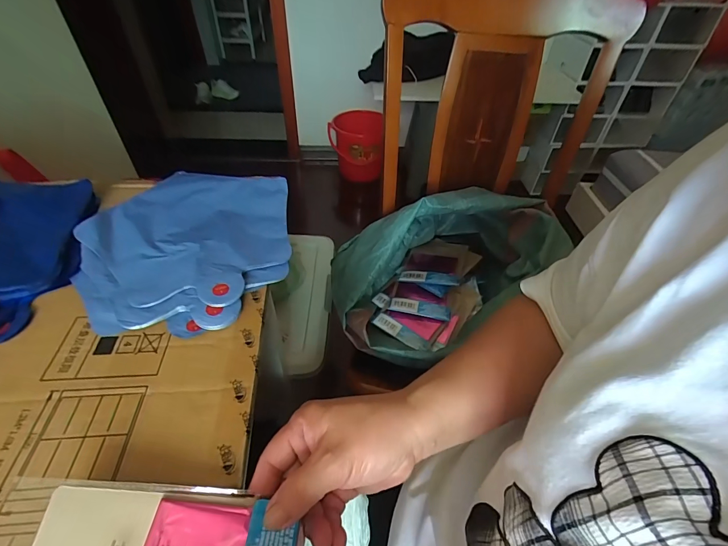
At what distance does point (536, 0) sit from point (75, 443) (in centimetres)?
111.8

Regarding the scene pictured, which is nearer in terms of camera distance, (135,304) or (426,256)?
(135,304)

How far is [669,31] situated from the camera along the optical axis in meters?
1.94

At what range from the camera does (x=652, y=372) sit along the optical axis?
151 millimetres

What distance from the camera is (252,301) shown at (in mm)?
356

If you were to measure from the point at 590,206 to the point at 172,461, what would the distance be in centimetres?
189.8

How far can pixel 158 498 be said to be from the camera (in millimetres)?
222

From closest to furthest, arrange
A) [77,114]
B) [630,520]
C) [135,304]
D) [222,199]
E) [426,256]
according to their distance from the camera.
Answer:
[630,520] → [135,304] → [222,199] → [426,256] → [77,114]

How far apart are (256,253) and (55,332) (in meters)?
0.19

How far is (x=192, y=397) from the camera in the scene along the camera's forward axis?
11.30 inches

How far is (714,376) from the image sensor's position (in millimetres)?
138

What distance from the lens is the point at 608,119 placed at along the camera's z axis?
2003mm

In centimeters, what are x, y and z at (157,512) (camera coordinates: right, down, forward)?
(-12.6, 14.6, 21.7)

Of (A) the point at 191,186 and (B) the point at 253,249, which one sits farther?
(A) the point at 191,186

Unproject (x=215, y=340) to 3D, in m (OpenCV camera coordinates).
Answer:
(-0.135, 0.062, 0.324)

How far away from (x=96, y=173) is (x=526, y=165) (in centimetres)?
216.2

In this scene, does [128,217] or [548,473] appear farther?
[128,217]

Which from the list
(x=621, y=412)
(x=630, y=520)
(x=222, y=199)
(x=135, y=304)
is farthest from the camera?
(x=222, y=199)

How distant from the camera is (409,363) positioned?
24.62 inches

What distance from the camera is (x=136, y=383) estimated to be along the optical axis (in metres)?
0.29

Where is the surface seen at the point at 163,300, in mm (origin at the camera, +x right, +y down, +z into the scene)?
(-192, 26, 342)

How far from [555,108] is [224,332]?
2.17 metres

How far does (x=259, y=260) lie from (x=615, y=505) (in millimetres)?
340
